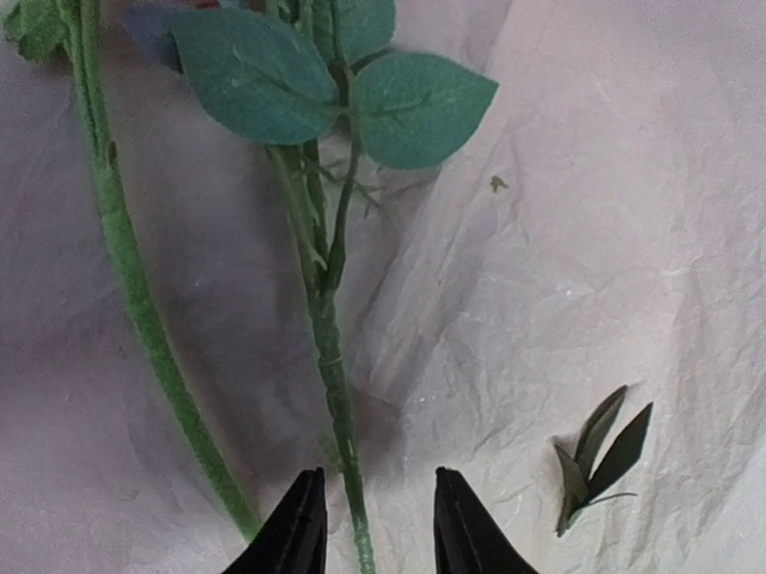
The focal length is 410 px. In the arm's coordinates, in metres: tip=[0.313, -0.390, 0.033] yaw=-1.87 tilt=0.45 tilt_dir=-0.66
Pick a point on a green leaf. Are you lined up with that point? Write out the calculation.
Green leaf: at (421, 104)
Where the gripper would land: (369, 454)
Offset right in the image ~ 0.013 m
Offset up in the image ~ 0.098 m
Image right, in the arm's axes = (cos(yaw), sin(yaw)) = (cos(-1.87), sin(-1.87)) = (-0.295, -0.956)
Image up, in the arm's axes = (-sin(yaw), cos(yaw)) = (0.956, -0.295)
Move = offset right * image right + offset up * image up = 0.013 * (-0.295, -0.956) + 0.098 * (0.956, -0.295) = (0.090, -0.041) m
Target = tip + move = (0.313, -0.390) + (0.090, -0.041) = (0.403, -0.431) m
Distance to move = sqrt(0.090**2 + (-0.041)**2) = 0.099 m
Lined up (within 0.02 m)? 0.099 >= 0.02, so no
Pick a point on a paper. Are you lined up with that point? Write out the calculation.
Paper: at (500, 307)
Where the gripper would land: (369, 454)
Offset right in the image ~ 0.039 m
Offset up in the image ~ 0.043 m
Image right, in the arm's axes = (cos(yaw), sin(yaw)) = (cos(-1.87), sin(-1.87)) = (-0.295, -0.956)
Image up, in the arm's axes = (-sin(yaw), cos(yaw)) = (0.956, -0.295)
Move = offset right * image right + offset up * image up = 0.039 * (-0.295, -0.956) + 0.043 * (0.956, -0.295) = (0.030, -0.050) m
Target = tip + move = (0.313, -0.390) + (0.030, -0.050) = (0.343, -0.440) m
Distance to move = sqrt(0.030**2 + (-0.050)**2) = 0.058 m
Lined up (within 0.02 m)? 0.058 >= 0.02, so no
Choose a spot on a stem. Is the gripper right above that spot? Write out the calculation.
Stem: at (110, 176)
Where the gripper would land: (369, 454)
Offset right in the image ~ -0.070 m
Offset up in the image ~ 0.080 m
Image right, in the arm's axes = (cos(yaw), sin(yaw)) = (cos(-1.87), sin(-1.87)) = (-0.295, -0.956)
Image up, in the arm's axes = (-sin(yaw), cos(yaw)) = (0.956, -0.295)
Move = offset right * image right + offset up * image up = -0.070 * (-0.295, -0.956) + 0.080 * (0.956, -0.295) = (0.097, 0.043) m
Target = tip + move = (0.313, -0.390) + (0.097, 0.043) = (0.410, -0.347) m
Distance to move = sqrt(0.097**2 + 0.043**2) = 0.106 m
Lined up (within 0.02 m)? 0.106 >= 0.02, so no
